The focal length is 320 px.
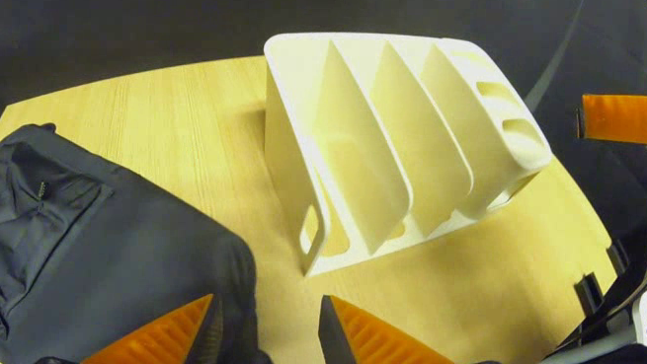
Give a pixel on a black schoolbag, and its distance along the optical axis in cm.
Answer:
[78, 254], 24.8 cm

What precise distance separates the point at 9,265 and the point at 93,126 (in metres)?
0.311

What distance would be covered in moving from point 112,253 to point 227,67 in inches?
18.14

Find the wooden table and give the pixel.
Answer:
(187, 125)

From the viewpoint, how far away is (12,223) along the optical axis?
224mm

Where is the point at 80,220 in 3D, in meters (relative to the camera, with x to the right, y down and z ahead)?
(-0.266, 0.051, 0.272)

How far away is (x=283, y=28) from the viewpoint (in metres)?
0.543

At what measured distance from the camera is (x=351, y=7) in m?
0.530

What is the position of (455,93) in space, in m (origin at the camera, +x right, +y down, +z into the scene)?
(0.194, -0.140, 0.409)

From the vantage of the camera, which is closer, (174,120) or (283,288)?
(283,288)

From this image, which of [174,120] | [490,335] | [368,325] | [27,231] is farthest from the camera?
[174,120]

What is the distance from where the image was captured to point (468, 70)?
1.342ft

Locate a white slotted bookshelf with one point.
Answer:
(402, 146)

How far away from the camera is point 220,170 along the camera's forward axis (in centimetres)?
41.3

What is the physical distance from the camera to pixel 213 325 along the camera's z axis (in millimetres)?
115

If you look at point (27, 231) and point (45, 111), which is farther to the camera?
point (45, 111)

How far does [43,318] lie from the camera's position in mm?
192

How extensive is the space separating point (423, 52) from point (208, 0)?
0.362 meters

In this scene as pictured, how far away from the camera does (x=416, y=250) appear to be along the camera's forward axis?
0.389 meters

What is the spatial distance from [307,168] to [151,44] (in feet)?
1.466
